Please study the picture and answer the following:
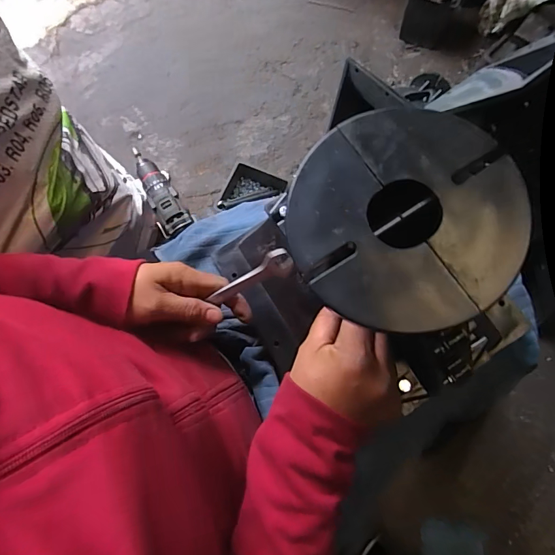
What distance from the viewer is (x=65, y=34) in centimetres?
112.1

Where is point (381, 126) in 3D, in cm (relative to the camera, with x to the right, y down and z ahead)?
(5.5, -8.0, 20.6)

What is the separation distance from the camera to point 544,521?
726 millimetres

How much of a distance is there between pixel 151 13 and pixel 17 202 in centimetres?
98.4

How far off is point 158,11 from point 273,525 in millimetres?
1352

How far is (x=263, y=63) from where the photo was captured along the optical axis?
1.089m

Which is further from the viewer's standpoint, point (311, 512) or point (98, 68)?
point (98, 68)

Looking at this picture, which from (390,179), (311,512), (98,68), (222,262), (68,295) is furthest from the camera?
(98,68)

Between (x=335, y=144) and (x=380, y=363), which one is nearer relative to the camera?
(x=335, y=144)

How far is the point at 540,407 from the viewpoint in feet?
2.618

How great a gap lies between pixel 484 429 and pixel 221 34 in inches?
48.43

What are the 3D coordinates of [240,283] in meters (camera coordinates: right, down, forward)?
(-0.034, 0.005, 0.356)

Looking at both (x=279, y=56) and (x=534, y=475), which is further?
(x=279, y=56)

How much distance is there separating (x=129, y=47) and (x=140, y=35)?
55 millimetres

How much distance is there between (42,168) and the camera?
461 millimetres

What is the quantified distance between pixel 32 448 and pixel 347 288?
0.535 feet

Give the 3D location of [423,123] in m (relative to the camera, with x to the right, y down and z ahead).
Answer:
(0.077, -0.081, 0.205)

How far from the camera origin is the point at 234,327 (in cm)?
41.6

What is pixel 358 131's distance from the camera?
208 mm

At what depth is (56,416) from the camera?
18.8 centimetres

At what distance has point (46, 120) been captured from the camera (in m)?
0.460

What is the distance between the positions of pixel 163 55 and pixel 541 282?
1.126 m

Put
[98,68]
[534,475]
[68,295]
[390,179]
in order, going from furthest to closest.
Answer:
1. [98,68]
2. [534,475]
3. [68,295]
4. [390,179]
